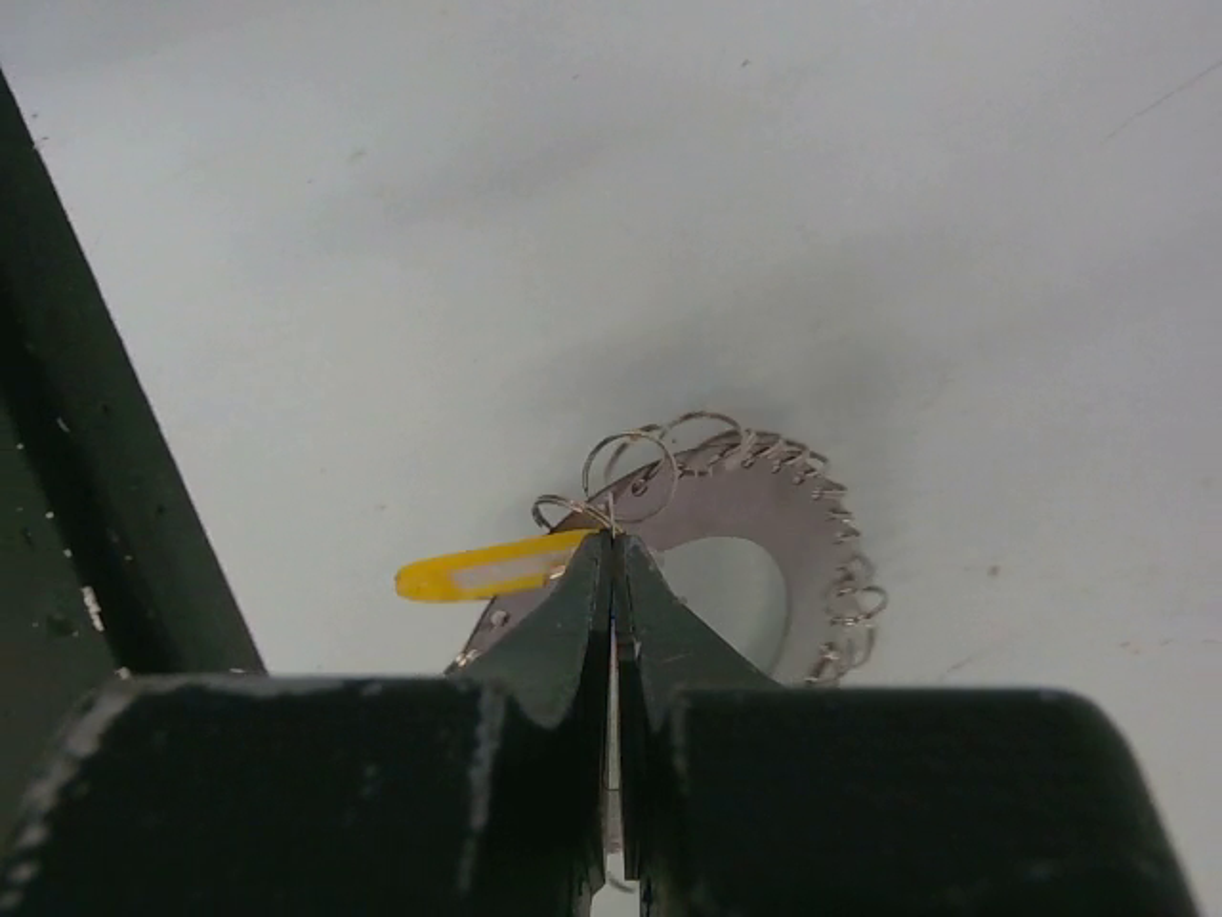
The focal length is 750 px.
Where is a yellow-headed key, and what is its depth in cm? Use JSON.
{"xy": [478, 568], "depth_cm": 24.2}
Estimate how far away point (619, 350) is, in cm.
26.4
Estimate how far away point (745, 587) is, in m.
0.267
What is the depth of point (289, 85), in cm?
25.5
